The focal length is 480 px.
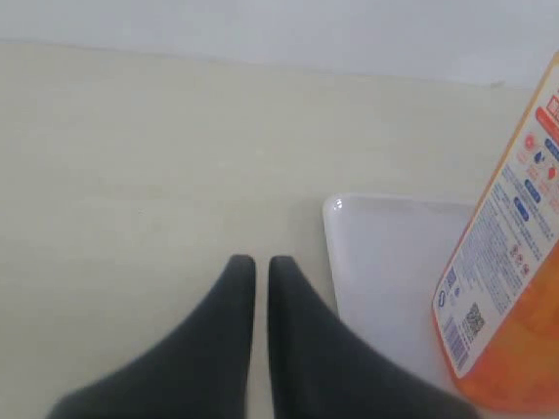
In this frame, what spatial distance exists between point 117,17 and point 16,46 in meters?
0.140

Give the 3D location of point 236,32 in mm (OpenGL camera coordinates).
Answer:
(-60, 245, -652)

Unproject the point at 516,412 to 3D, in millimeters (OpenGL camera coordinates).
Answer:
(141, -120, -300)

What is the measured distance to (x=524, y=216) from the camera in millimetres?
244

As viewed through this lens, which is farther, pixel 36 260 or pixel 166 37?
pixel 166 37

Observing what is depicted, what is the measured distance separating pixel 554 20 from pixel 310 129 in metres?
0.385

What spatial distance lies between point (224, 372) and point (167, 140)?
45.3cm

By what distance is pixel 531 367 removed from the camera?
266mm

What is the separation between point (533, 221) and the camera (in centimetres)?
23.8

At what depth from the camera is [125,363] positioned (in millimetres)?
295

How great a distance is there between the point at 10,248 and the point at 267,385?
0.697 ft

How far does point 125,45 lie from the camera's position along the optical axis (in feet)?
2.166

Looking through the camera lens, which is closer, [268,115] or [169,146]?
[169,146]

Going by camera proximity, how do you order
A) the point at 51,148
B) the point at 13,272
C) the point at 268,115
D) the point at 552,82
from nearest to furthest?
the point at 552,82
the point at 13,272
the point at 51,148
the point at 268,115

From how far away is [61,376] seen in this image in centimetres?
28.4

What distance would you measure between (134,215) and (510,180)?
281 mm

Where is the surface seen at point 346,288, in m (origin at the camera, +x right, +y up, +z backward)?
(0.050, -0.058, -0.363)

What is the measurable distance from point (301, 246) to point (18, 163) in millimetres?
268

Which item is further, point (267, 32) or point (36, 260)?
point (267, 32)

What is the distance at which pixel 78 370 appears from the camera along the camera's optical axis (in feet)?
0.945

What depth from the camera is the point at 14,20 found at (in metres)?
0.635

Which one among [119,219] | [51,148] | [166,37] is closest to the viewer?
[119,219]

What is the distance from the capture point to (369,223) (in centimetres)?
42.7
